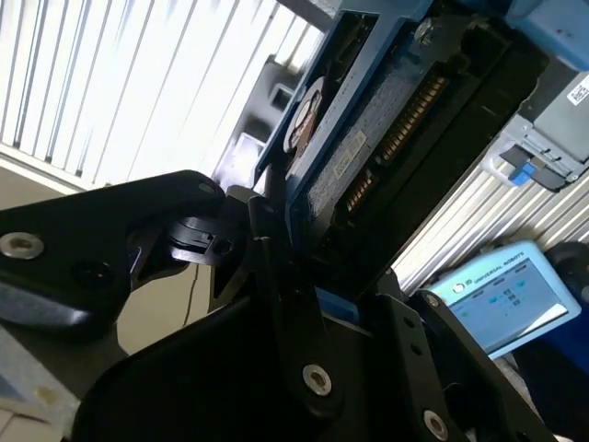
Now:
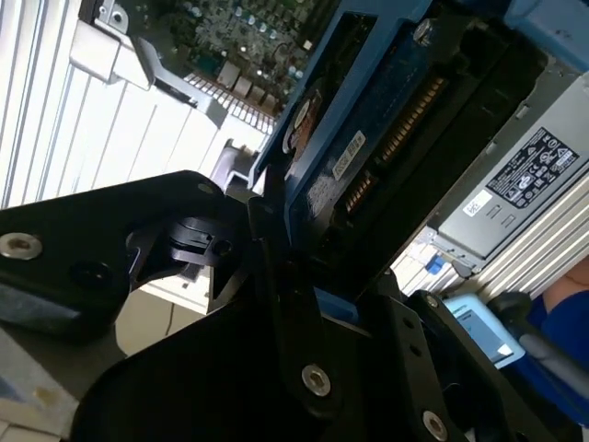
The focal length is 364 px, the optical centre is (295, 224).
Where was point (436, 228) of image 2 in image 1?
[532, 121]
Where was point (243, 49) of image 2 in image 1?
out of view
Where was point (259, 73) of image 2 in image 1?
out of view
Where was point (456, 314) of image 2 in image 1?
[511, 263]
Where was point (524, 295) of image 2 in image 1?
[582, 245]
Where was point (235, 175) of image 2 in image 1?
[279, 90]
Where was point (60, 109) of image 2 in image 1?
[82, 13]
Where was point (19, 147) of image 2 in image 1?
[35, 63]
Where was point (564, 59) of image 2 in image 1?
on the gripper
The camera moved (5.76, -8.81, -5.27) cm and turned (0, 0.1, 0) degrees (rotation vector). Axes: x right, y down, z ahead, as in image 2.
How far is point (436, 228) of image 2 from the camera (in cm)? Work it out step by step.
In image 1: (532, 121)
Lens distortion: small
With the camera's turn undone = (532, 121) rotated by (0, -0.1, 0) degrees = (531, 121)
Shift in y = 121 - 228 = -107 px
Pixels from centre = 121 - 224 = -103 px
Depth = (focal length * move down - pixels from centre * move ahead) / shift = (364 * (-8.81) - (-103) * (-5.27)) / (-107) = (-3206.84 - 542.81) / (-107) = -3749.65 / (-107) = 35.0 cm
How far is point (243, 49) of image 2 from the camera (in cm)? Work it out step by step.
In image 1: out of view, so can't triangulate
Estimated depth ~ 38.7 cm
